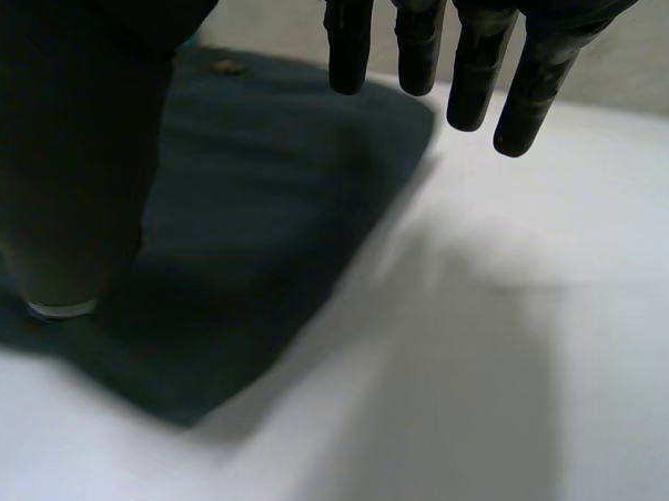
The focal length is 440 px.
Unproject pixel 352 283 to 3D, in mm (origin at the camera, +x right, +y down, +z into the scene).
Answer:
(8, 14, 190)

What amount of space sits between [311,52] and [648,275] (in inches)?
26.97

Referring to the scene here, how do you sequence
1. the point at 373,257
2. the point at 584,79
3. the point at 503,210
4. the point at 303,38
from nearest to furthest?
the point at 373,257, the point at 503,210, the point at 584,79, the point at 303,38

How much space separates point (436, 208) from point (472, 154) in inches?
4.50

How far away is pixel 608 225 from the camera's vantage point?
0.25 metres

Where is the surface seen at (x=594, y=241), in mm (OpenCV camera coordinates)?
(138, -5, 232)

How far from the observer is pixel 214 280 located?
0.597 ft

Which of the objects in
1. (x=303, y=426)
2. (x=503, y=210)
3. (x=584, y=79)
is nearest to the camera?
(x=303, y=426)

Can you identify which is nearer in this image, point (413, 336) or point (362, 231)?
point (413, 336)

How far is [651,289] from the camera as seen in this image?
19.5cm

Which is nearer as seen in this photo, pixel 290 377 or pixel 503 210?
pixel 290 377

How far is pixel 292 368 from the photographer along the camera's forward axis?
0.488ft

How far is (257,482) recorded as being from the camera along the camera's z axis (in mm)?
116

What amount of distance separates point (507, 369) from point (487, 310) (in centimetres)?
3.2

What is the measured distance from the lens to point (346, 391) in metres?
0.14

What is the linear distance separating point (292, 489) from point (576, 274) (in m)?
0.16

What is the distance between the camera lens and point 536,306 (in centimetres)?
18.1

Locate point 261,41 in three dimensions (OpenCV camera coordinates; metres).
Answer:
(-0.135, -0.385, 0.802)

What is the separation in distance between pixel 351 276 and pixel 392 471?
0.09 meters

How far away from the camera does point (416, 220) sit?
0.24 meters

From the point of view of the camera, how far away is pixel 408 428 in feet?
0.42

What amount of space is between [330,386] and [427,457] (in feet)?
0.12

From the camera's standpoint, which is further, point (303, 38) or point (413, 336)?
point (303, 38)
